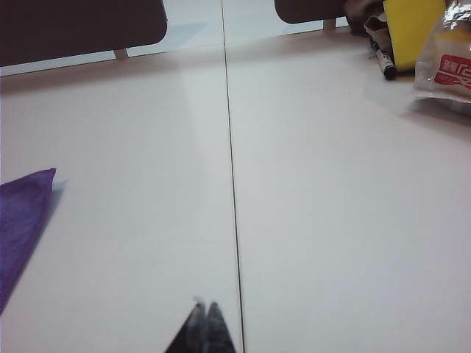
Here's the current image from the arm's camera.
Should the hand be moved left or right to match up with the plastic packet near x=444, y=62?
I'd say right.
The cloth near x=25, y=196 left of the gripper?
Yes
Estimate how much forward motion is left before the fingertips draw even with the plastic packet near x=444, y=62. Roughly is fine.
About 30cm, forward only.
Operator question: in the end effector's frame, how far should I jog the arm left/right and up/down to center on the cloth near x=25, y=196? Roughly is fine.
Move the gripper 21cm to the left and 11cm down.
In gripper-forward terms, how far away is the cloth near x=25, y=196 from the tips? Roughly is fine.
I'd say 21cm.
